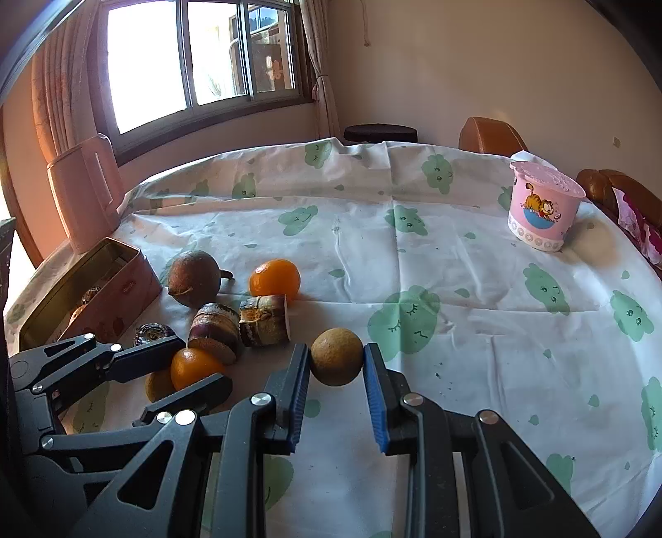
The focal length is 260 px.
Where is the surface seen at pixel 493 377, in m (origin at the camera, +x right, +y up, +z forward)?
(0.101, -0.059, 0.130)

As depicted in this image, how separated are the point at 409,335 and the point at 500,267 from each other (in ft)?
0.420

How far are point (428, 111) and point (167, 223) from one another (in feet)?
7.564

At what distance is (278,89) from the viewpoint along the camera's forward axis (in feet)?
5.169

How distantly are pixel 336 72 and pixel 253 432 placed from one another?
2.691 meters

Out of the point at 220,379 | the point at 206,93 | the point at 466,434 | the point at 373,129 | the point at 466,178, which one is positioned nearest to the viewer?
the point at 466,434

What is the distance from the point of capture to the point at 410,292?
0.184m

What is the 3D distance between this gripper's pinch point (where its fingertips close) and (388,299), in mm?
71

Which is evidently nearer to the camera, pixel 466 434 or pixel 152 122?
pixel 466 434

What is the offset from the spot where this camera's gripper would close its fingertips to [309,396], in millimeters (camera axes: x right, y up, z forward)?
(-15, -27, 6)

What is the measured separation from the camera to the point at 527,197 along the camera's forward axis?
0.205 meters

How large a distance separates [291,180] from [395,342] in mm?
279

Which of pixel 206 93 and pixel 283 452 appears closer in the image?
pixel 283 452

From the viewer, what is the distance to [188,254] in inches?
7.03

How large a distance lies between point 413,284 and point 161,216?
15.60 inches

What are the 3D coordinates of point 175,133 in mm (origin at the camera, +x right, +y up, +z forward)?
(-840, 806, 976)

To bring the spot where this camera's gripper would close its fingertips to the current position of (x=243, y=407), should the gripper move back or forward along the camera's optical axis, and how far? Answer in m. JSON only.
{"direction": "back", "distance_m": 0.057}

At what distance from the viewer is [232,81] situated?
121.4 cm

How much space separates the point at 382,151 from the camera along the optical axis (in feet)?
1.068

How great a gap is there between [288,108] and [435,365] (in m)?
2.128

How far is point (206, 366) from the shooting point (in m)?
0.125

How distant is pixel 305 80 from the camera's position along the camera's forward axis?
5.494 feet

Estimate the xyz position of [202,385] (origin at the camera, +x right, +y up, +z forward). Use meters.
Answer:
(-0.064, -0.049, 0.105)

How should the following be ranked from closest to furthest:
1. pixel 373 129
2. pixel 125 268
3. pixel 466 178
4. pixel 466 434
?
pixel 466 434 < pixel 125 268 < pixel 466 178 < pixel 373 129

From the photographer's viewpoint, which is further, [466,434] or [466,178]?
[466,178]

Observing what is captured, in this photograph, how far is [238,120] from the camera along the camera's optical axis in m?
1.303

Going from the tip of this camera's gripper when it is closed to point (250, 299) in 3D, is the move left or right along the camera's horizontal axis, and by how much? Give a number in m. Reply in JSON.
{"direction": "left", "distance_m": 0.054}
